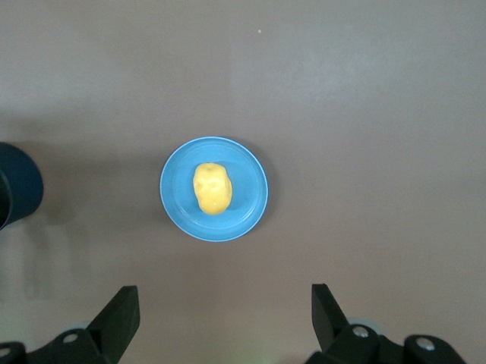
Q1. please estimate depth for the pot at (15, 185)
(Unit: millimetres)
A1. 505 millimetres.

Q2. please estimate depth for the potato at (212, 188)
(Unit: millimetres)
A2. 487 millimetres.

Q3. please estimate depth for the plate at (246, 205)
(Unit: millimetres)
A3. 543 millimetres.

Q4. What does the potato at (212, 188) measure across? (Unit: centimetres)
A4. 6.1 centimetres.

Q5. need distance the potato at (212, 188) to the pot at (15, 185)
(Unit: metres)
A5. 0.345 metres.

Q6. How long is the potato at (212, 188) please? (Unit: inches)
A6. 3.5 inches.

